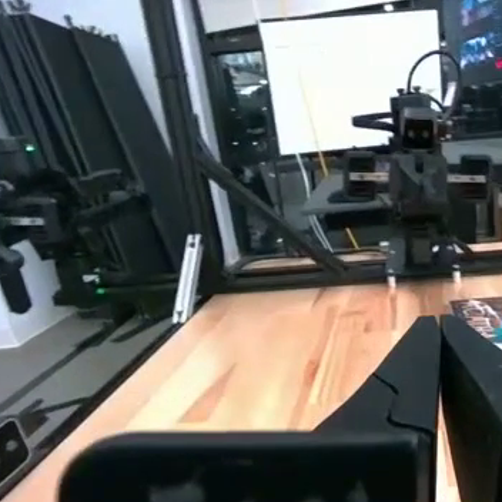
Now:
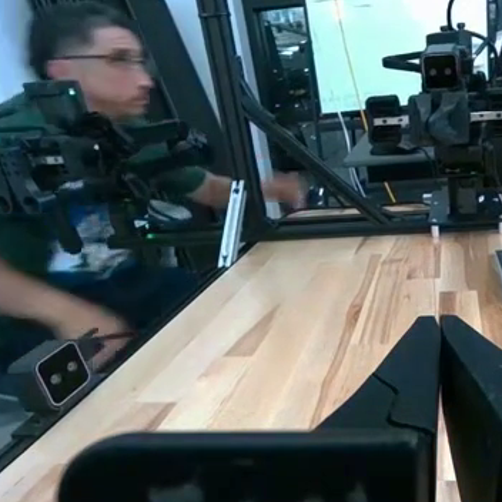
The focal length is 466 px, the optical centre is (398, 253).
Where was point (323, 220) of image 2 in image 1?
[279, 271]
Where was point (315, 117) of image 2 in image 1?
[274, 156]
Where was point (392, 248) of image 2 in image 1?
[350, 300]
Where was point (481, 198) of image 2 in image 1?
[435, 248]
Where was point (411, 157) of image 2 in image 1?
[368, 204]
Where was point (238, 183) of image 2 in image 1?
[195, 236]
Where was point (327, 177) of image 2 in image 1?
[284, 230]
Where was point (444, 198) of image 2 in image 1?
[400, 248]
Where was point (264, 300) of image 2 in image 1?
[221, 358]
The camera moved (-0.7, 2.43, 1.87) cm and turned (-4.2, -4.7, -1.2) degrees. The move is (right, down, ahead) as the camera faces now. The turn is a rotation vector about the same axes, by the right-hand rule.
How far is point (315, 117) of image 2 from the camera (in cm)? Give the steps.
Same point in image 1: (274, 156)
Lens distortion: small
Without the rotation = (274, 156) rotated by (4.2, 4.7, 1.2) degrees = (315, 120)
Shift in y = 120 - 117 = 3 px, too small to triangulate
Depth ≈ 327.1 cm
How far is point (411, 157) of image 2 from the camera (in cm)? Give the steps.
Same point in image 1: (368, 204)
Lens distortion: small
Without the rotation = (368, 204) rotated by (4.2, 4.7, 1.2) degrees = (408, 169)
Shift in y = 169 - 157 = 12 px
Pixels from centre = 169 - 253 = -84 px
Depth = (focal length · move down - pixels from centre · move ahead) / shift = (466 · 2.43 - (-84) · 1.87) / 12 = (1132.38 - (-157.08)) / 12 = 1289.46 / 12 = 107.5 cm
